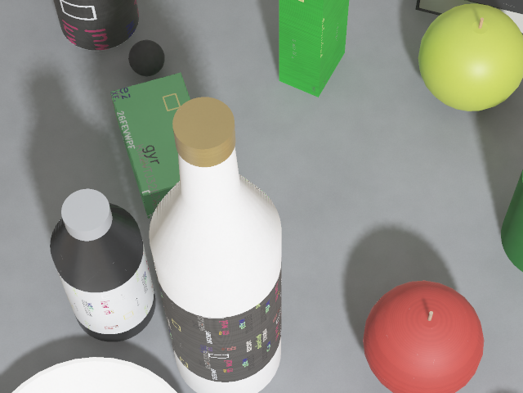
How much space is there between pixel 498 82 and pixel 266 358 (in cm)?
27.9

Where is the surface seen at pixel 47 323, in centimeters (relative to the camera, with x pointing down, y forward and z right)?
(9.2, 82.5, -15.5)

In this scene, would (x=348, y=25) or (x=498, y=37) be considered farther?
(x=348, y=25)

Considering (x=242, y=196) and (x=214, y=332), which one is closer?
(x=242, y=196)

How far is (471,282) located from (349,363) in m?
0.112

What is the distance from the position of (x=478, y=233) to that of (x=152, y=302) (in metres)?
0.250

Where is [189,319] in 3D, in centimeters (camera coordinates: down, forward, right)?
(7.3, 67.6, -4.3)

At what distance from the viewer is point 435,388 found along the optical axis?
2.445 feet

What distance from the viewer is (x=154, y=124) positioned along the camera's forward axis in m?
0.863

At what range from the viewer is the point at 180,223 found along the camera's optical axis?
611 mm

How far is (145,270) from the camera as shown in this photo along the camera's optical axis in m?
0.769

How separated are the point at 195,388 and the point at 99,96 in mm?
265

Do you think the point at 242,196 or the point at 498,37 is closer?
the point at 242,196

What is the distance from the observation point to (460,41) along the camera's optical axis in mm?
850

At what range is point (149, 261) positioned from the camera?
848 mm

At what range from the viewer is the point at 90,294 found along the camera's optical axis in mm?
744

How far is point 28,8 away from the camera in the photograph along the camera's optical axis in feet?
3.165
